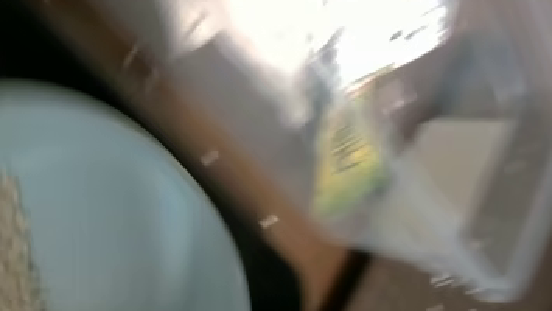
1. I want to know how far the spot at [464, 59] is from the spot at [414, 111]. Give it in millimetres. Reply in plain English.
They're about 42 mm apart.
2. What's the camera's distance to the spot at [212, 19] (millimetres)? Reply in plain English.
Depth: 222 mm.
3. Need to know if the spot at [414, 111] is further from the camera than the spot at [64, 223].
yes
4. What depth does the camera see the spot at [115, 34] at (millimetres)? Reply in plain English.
209 mm or so.
